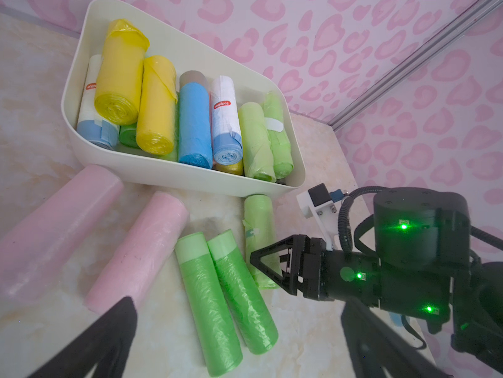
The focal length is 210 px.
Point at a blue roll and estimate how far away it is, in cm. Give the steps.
Location: (193, 100)
Edges: (179, 125), (209, 125)
Span in the image = 209 - 179 = 30 px
Physical span ≈ 4.1 cm
Depth = focal length · physical span / span in the image = 210 · 4.1 / 30 = 28.7 cm
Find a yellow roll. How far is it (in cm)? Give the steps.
Location: (126, 42)
Edges: (113, 123), (129, 21)
Span in the image = √((129 - 113)² + (123 - 21)²) = 103 px
Physical span ≈ 12.9 cm
Depth = focal length · physical span / span in the image = 210 · 12.9 / 103 = 26.3 cm
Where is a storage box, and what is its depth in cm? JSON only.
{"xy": [189, 54], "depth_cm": 38.8}
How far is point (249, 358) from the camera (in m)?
0.279
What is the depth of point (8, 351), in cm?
17.8
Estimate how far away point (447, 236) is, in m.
0.161
